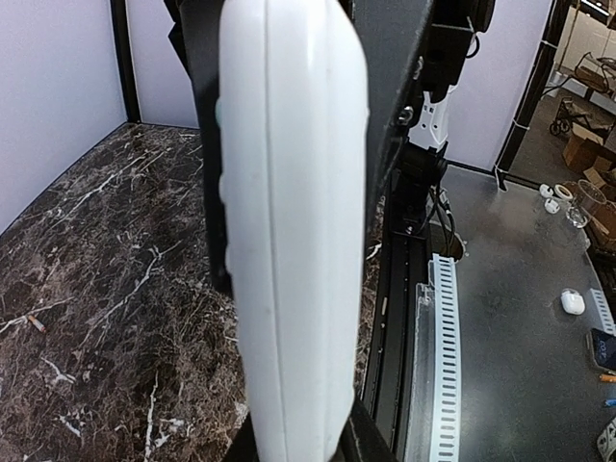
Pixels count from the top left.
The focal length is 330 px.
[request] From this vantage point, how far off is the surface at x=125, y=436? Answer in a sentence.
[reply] Measured from the camera, the surface at x=125, y=436 is 28.4 cm away.
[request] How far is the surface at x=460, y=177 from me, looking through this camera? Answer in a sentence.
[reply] Relative to the camera, the surface at x=460, y=177 sits at a depth of 69.5 cm.
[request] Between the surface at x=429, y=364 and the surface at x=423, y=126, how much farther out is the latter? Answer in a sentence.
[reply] The camera's distance to the surface at x=423, y=126 is greater than its distance to the surface at x=429, y=364 by 8.3 cm.
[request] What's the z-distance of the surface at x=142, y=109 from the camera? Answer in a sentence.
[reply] The surface at x=142, y=109 lies at roughly 86.3 cm from the camera.
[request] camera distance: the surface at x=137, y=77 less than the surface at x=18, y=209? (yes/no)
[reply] No
